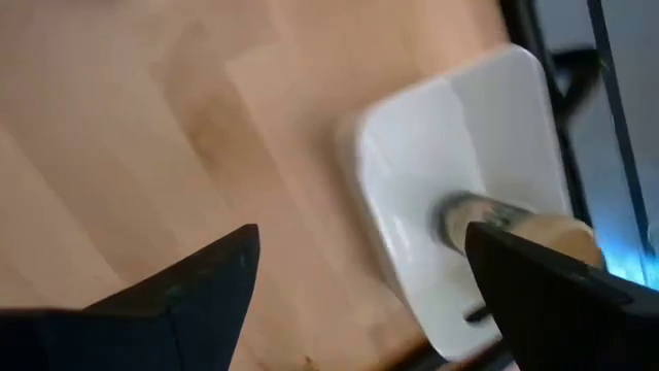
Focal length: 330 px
<question>Estimate how far from the lens point column 42, row 262 is. (Unit: cm) Number only.</question>
<answer>22.7</answer>
<question>Estimate how far from the lens point column 57, row 210 is. (Unit: cm) Number only.</question>
<answer>22.5</answer>
<question>Estimate how far from the lens point column 128, row 167 is. (Unit: cm) Number only.</question>
<answer>23.3</answer>
<question>Estimate how far from the lens point column 392, row 345 is. (Unit: cm) Number only.</question>
<answer>31.9</answer>
